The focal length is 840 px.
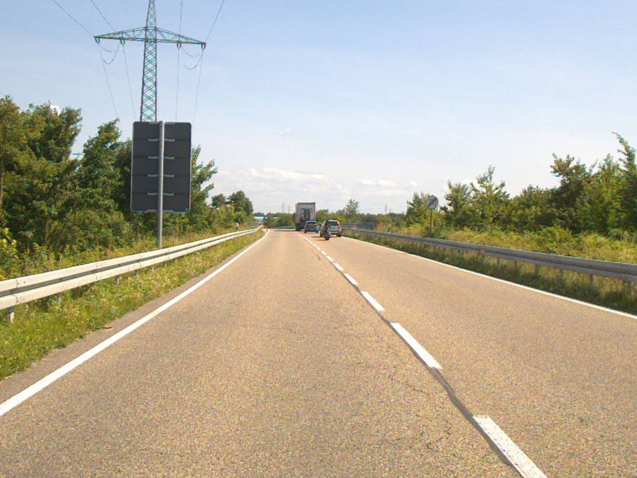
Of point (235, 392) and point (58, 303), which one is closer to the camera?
point (235, 392)

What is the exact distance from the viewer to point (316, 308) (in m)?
14.9

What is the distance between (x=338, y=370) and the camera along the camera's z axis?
8.65 meters

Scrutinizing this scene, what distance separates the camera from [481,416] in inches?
259

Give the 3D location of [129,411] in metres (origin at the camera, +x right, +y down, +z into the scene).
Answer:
(-1.51, 1.31, 6.66)

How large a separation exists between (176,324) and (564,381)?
5873 millimetres

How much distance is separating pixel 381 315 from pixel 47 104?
28.3m

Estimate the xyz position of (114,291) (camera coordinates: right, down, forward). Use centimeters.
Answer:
(-348, 85, 1411)

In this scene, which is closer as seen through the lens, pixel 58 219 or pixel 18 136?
pixel 18 136

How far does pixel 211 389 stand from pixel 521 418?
2704 mm

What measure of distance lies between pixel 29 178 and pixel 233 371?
2452 cm

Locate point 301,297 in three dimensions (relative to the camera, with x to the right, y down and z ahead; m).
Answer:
(-0.34, 1.12, 16.82)

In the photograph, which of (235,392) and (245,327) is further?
(245,327)

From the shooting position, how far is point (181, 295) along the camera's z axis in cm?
1687

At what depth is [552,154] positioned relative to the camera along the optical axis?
43.9 meters

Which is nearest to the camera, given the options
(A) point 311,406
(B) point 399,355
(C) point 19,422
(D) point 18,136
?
(C) point 19,422

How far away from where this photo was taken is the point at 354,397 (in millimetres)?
7344

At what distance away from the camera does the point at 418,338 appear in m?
11.0

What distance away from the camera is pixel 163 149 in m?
31.6

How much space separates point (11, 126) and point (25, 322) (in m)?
21.2

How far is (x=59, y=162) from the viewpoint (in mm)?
37122

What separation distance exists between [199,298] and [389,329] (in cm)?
548

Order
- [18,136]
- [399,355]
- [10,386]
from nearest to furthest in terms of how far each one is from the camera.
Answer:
[10,386], [399,355], [18,136]
